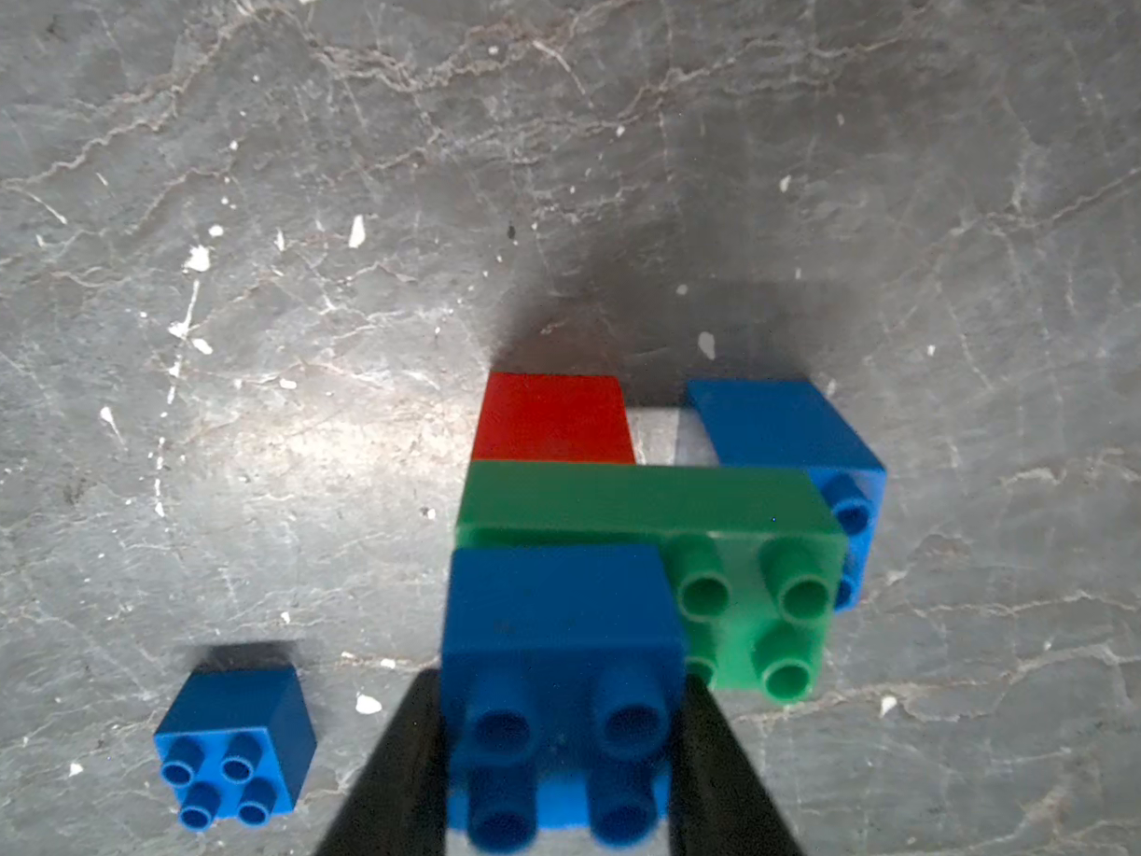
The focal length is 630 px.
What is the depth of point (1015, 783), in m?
0.203
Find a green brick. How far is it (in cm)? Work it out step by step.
Location: (744, 531)
Endpoints: (459, 512), (833, 595)
Span in pixels = √((833 − 459)² + (595 − 512)²) = 383 px
Real span ≈ 6.2 cm
Depth = focal length × real span / span in pixels = 630 × 6.2 / 383 = 10.2 cm
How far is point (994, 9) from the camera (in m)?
0.128
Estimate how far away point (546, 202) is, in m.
0.140
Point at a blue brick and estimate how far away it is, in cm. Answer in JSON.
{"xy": [234, 733], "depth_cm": 16.8}
